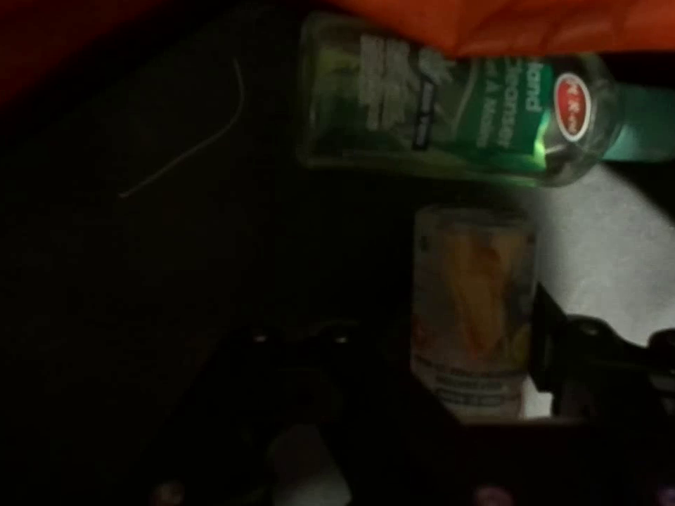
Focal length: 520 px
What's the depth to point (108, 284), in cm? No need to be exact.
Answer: About 15 cm
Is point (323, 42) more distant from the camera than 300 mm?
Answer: No
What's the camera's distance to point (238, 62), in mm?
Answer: About 142 mm
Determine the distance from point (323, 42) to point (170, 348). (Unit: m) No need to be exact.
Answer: About 0.10 m
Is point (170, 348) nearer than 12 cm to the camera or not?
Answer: No
